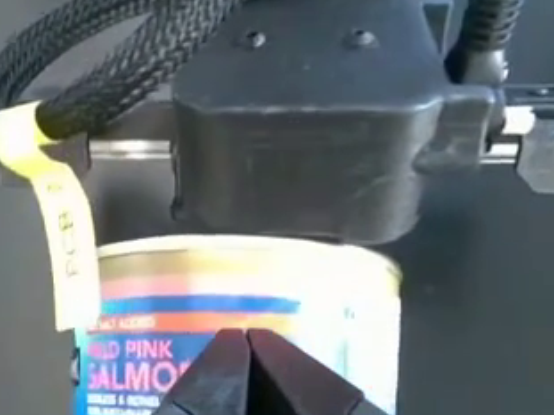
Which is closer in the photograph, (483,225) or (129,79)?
(129,79)

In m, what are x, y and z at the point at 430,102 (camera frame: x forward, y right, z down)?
(0.117, 0.029, -0.020)

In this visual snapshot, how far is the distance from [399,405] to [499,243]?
76 millimetres

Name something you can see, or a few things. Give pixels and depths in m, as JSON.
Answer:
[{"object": "can", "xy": [170, 325], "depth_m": 0.117}]

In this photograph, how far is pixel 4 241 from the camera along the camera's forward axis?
23.0 centimetres

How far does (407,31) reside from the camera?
0.435 feet

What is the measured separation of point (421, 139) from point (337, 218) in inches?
0.89

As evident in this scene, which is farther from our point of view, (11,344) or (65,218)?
(11,344)

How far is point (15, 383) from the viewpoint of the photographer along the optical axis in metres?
0.21

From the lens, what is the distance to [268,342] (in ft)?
0.31

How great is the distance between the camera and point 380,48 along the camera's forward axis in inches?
5.03

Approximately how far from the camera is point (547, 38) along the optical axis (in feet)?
0.91

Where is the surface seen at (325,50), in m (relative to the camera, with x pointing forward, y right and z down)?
(0.128, 0.010, -0.033)

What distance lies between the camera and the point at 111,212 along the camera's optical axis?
9.20 inches

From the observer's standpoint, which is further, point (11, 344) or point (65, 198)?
point (11, 344)

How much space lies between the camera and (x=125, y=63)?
122 millimetres

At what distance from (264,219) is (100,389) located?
51 mm

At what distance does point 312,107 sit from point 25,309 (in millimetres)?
162
